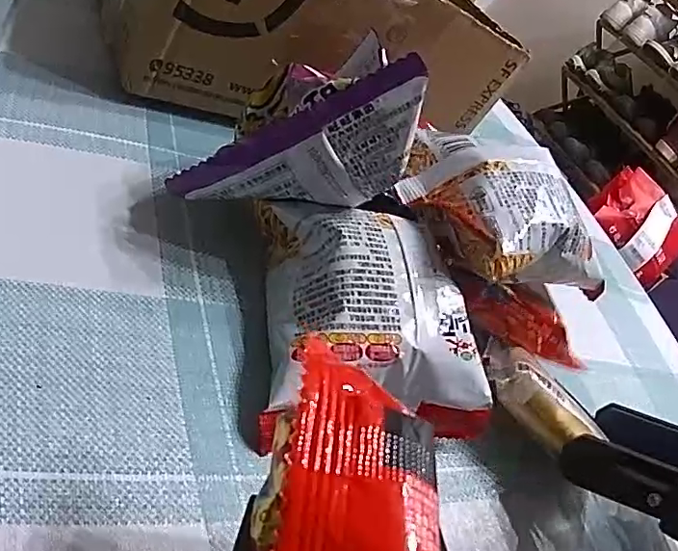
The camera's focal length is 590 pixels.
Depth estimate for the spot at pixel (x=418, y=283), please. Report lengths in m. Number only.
0.193
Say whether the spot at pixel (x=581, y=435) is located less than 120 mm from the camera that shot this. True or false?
false
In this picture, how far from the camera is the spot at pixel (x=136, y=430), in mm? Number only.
151
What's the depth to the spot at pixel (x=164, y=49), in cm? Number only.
24.9
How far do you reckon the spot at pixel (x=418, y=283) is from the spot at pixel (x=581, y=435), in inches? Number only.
3.2
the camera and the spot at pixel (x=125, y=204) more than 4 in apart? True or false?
true
